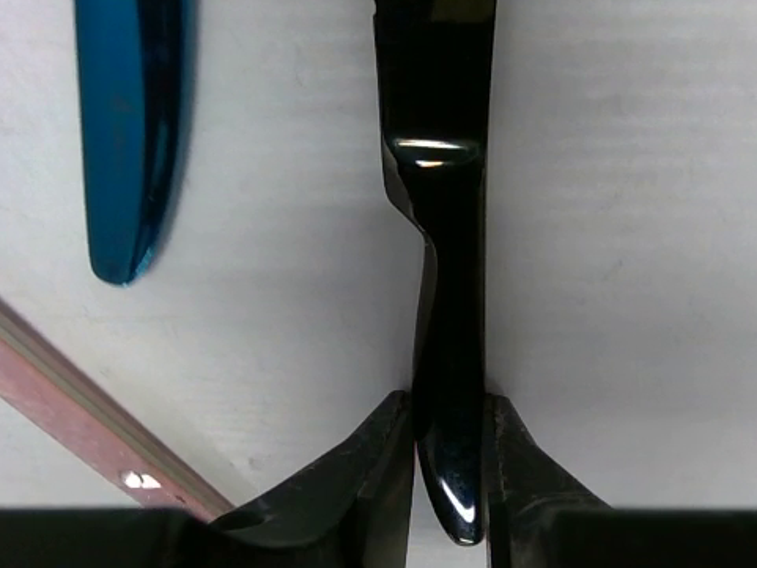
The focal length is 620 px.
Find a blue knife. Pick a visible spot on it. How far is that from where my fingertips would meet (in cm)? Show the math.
Where the fingertips would meet: at (450, 407), depth ≈ 14.9 cm
Blue knife: at (131, 112), depth ≈ 10.6 cm
Ahead = object depth - fingertip depth = 10.6 - 14.9 = -4.3 cm
Right of the fingertips ≈ -5.4 cm
Down from the fingertips ≈ -5.6 cm
Distance = sqrt(ahead^2 + right^2 + down^2) = sqrt((-4.3)^2 + (-5.4)^2 + (-5.6)^2) = 8.9 cm
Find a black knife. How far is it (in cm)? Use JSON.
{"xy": [441, 143], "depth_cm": 10.6}
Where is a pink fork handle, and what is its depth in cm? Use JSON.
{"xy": [68, 403], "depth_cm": 14.1}
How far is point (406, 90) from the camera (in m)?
0.102
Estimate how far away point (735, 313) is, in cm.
13.3
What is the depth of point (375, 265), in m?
0.128
